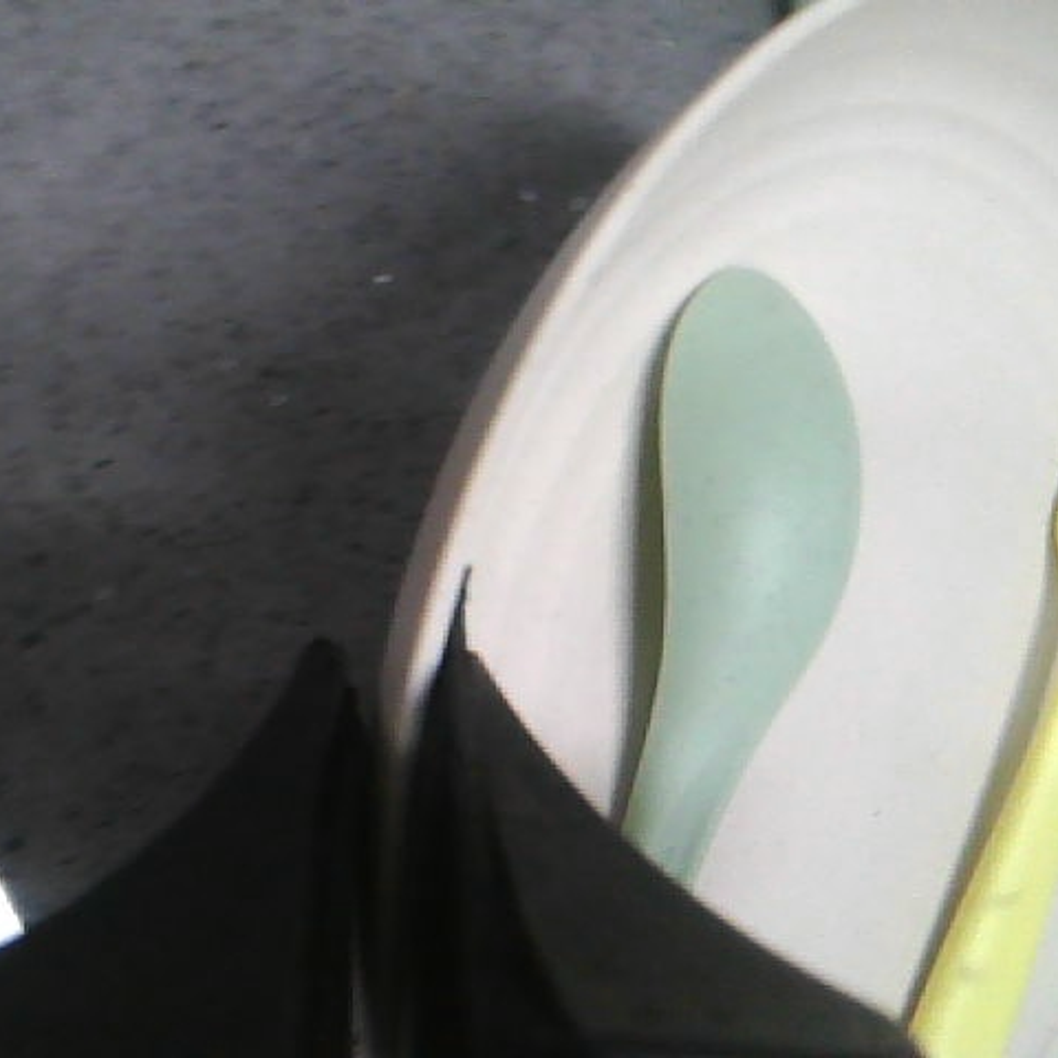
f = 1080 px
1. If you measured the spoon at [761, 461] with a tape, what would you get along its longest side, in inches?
3.1
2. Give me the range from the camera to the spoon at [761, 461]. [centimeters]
16.5
